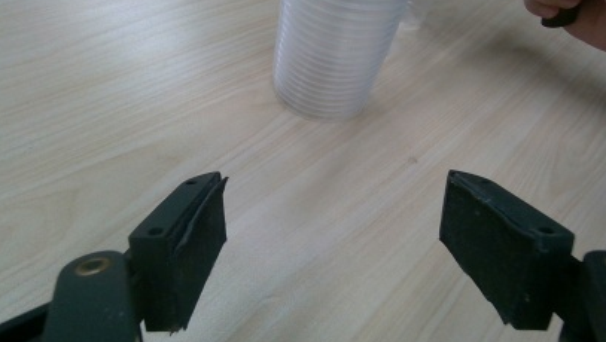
[request] am i right that point (305, 121) is further from camera than point (320, 256)
(yes/no)
[reply] yes
[request] Please compute the straight-line distance between point (320, 256) and point (408, 153). (Unit: inches) A rough figure will do.
[reply] 4 inches
[request] Which is nearer in depth, point (274, 119) or point (122, 207)?
[reply] point (122, 207)
[request] In this picture, how far from the camera is point (408, 153), in inches? A rough figure will do.
[reply] 9 inches
[request] Need depth of point (378, 171) from the camera. (Unit: inches) A rough figure will do.
[reply] 8 inches
[request] How far off is point (304, 98) from whoever took this picture, in inches? A rough figure will do.
[reply] 8 inches
[request] What's the length of the vector from point (122, 207) to point (378, 171), in inches? A rough figure will do.
[reply] 6 inches
